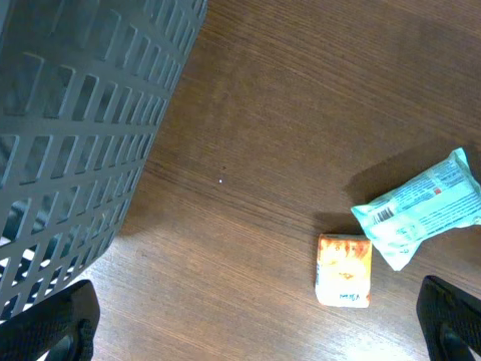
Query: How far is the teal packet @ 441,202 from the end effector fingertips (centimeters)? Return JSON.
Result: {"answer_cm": 28.2}
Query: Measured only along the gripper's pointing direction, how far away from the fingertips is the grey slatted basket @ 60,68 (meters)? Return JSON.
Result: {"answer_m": 0.088}
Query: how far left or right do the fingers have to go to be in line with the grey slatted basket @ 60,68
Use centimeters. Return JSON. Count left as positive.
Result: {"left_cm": 9.3}
